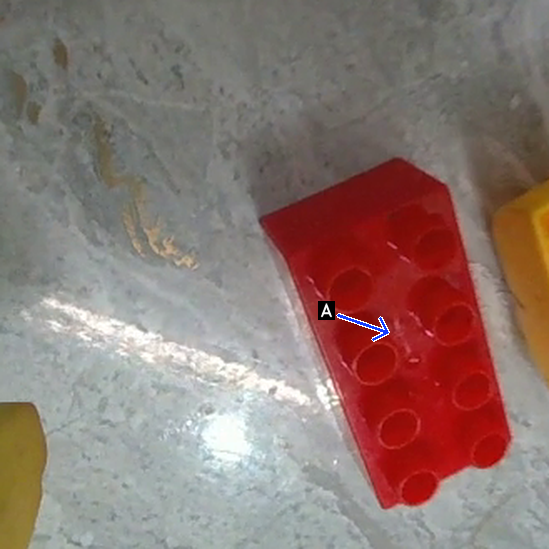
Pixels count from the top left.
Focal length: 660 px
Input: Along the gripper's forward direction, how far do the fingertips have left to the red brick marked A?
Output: Approximately 2.8 cm.
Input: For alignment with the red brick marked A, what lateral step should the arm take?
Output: 1.7 cm right.
